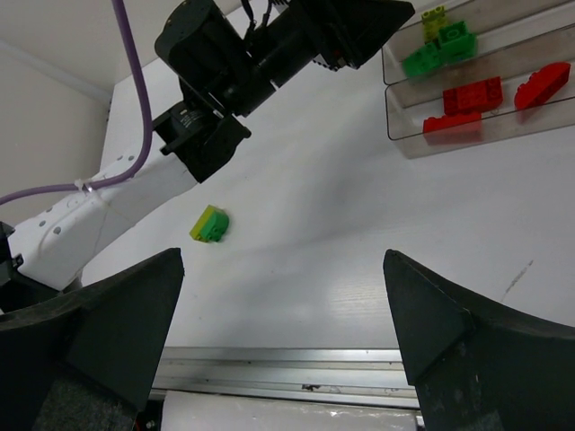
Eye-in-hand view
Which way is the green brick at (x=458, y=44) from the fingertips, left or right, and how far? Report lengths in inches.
8.2 inches to the right
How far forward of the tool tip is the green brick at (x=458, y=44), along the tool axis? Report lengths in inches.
14.4 inches
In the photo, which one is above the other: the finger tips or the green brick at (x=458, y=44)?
the green brick at (x=458, y=44)
